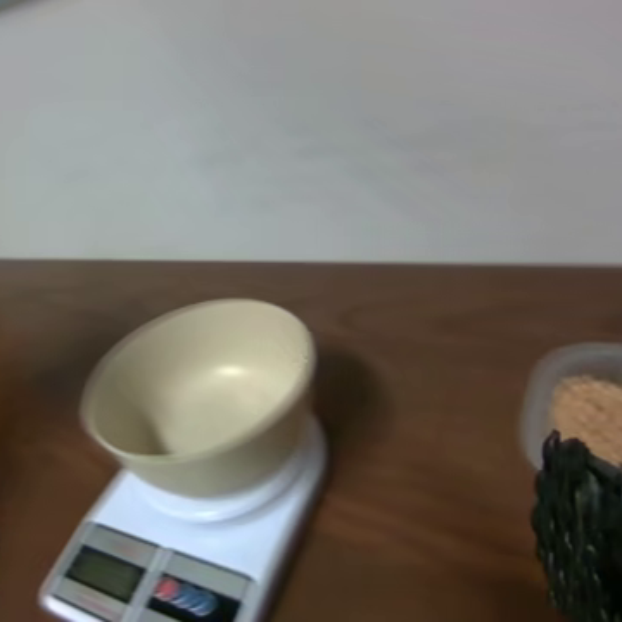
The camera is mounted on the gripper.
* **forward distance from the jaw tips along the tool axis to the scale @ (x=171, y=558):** 20.0cm
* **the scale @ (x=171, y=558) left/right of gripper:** left
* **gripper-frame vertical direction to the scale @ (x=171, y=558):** down
